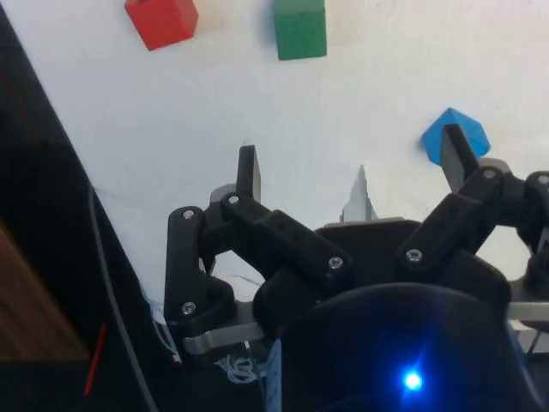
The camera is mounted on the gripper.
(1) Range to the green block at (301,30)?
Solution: Around 49.9 cm.
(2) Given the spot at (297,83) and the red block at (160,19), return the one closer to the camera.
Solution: The nearer one is the red block at (160,19).
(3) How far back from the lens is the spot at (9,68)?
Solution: Close to 141.5 cm.
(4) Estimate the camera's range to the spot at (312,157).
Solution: Maybe 67.6 cm.
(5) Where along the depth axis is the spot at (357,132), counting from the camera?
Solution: Roughly 64.6 cm.
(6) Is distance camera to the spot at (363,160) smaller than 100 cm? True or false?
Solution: True.
